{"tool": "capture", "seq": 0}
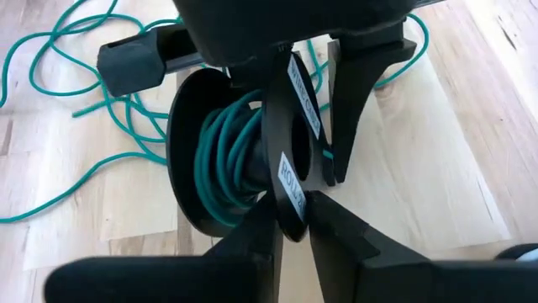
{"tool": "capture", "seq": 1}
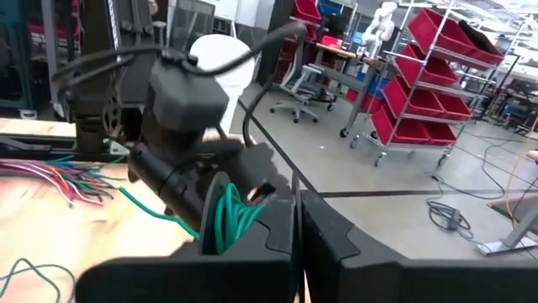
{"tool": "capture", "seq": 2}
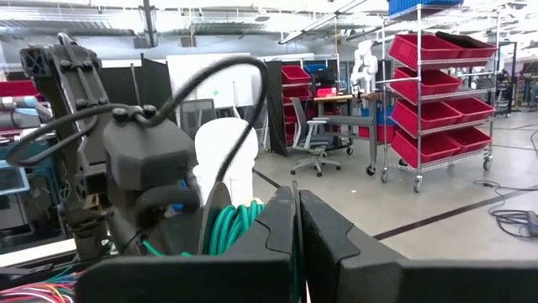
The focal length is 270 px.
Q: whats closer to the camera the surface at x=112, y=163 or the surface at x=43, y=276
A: The surface at x=112, y=163.
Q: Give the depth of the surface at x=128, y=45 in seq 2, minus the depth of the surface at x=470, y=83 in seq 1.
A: 71.6 inches.
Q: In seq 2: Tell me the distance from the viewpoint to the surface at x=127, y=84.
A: 150.4 inches.
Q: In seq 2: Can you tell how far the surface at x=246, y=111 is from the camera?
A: 196.3 inches.
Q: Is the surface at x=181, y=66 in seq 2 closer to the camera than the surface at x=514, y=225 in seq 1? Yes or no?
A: No.
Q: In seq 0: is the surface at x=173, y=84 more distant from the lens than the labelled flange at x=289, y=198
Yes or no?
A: Yes.
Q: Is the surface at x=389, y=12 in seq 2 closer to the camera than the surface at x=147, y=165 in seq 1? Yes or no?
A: No.
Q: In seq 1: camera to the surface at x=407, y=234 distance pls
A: 76.6 inches.
